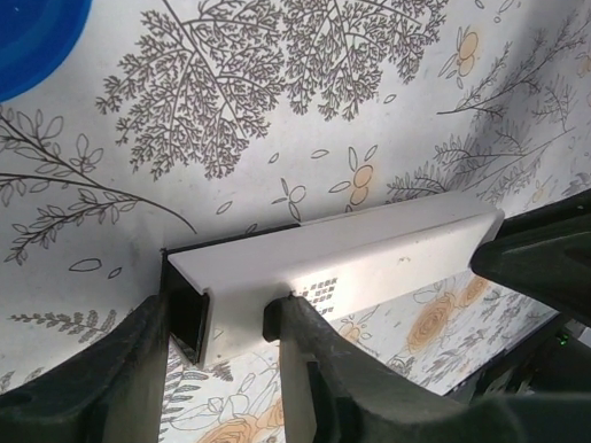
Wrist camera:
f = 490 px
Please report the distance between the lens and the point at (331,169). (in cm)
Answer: The point at (331,169) sits about 17.2 centimetres away.
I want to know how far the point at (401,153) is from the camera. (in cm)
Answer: It's about 19.5 centimetres away.
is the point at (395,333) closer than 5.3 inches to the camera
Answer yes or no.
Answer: No.
